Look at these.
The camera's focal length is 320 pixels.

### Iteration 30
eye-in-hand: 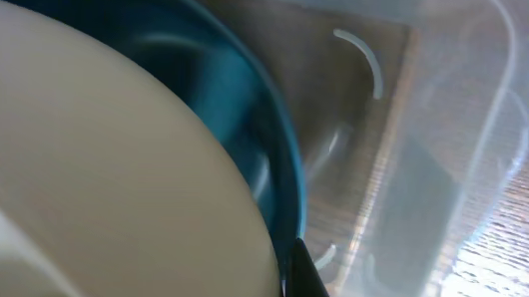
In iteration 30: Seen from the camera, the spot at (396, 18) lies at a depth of 146 mm.

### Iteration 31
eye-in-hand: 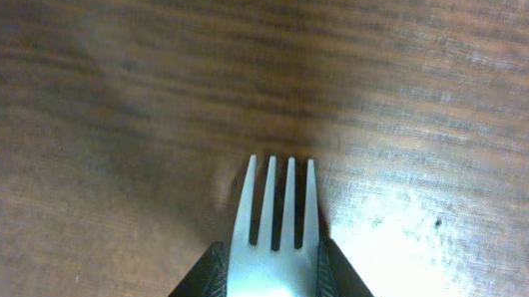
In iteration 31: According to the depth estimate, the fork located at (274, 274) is 90 mm from the camera.
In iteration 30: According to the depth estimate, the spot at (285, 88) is 170 mm from the camera.
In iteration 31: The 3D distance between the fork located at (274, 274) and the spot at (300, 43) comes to 62 mm.
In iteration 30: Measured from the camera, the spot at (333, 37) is 155 mm away.
